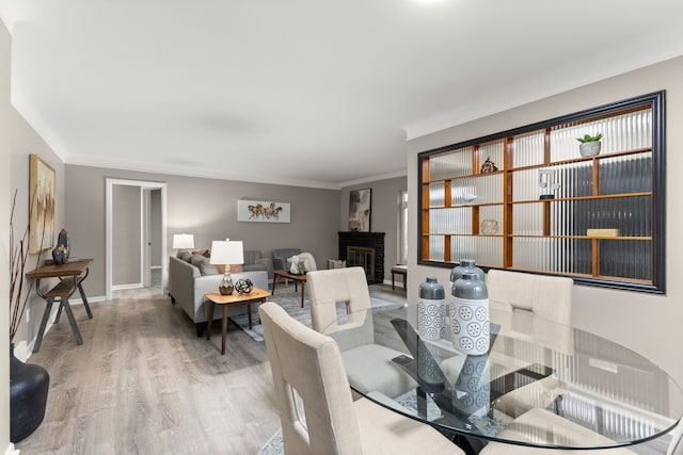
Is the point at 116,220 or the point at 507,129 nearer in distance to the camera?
the point at 507,129

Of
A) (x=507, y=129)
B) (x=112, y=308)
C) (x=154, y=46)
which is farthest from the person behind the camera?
(x=112, y=308)

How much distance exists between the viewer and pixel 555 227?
8.40ft

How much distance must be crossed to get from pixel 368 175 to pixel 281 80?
4.52 metres

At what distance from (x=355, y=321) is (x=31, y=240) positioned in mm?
3186

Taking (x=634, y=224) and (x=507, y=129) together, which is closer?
(x=634, y=224)

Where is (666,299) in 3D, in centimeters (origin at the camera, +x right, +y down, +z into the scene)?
(198, 44, 195)

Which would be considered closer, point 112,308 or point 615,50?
point 615,50

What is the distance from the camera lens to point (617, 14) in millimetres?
1710

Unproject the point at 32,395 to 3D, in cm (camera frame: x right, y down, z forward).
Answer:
(-177, 97, 183)

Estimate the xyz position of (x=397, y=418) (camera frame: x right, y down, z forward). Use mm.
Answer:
(221, 753, 1258)

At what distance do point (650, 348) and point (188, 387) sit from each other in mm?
3140

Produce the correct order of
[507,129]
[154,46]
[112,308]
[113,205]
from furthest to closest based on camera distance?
[113,205]
[112,308]
[507,129]
[154,46]

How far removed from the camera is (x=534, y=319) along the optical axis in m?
1.98

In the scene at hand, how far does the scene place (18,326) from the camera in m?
2.65

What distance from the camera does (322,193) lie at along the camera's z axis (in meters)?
7.91

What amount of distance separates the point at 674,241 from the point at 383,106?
231cm

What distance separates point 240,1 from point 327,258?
6584 millimetres

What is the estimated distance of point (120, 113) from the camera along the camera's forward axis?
10.5 ft

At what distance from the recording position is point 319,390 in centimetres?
75

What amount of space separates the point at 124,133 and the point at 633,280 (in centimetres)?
515

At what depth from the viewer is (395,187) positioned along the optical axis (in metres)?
6.62

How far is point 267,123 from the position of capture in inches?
138
